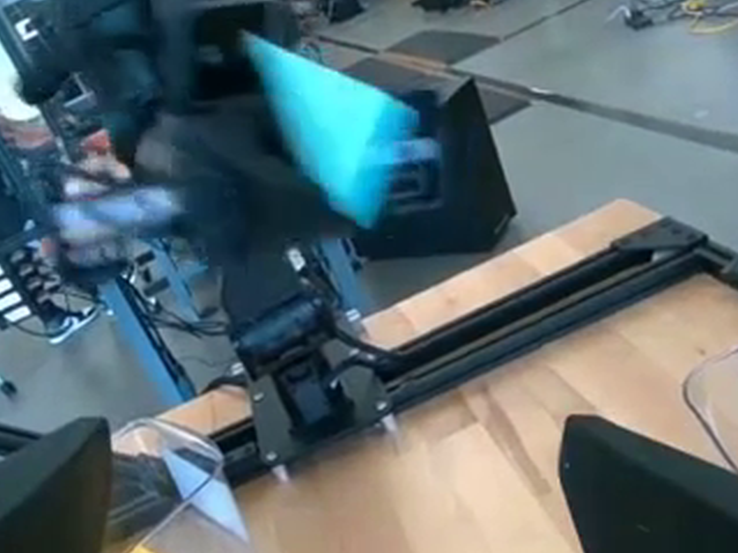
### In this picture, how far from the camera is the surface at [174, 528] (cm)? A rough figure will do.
approximately 64 cm

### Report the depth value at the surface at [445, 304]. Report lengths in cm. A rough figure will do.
approximately 80 cm

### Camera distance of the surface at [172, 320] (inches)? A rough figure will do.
approximately 93 in

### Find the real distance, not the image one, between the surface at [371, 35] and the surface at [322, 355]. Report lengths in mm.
approximately 5519 mm

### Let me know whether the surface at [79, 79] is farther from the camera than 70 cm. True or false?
false

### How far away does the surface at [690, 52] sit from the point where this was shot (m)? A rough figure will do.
approximately 3.76 m

